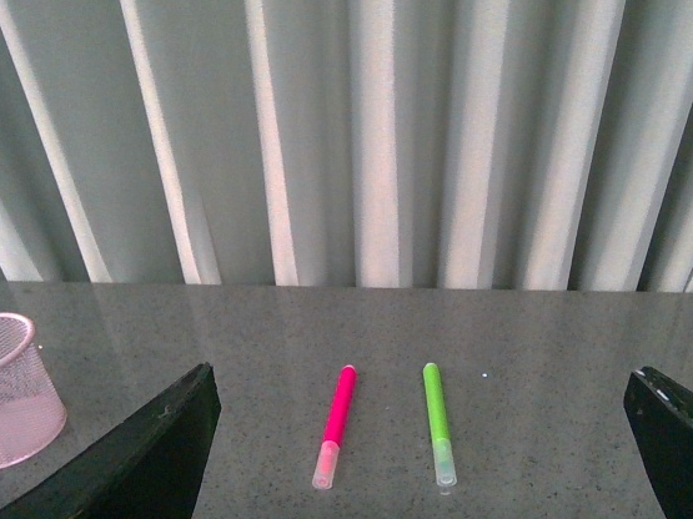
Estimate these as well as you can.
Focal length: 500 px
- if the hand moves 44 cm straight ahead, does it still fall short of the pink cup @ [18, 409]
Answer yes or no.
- No.
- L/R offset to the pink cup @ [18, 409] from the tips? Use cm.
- For the pink cup @ [18, 409]: 29.2 cm left.
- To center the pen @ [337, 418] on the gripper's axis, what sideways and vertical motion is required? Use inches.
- Go 1.6 in left and 10.4 in down.
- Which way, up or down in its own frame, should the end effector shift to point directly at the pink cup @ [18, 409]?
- Move down.
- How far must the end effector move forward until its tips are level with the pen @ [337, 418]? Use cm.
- 23.8 cm forward.
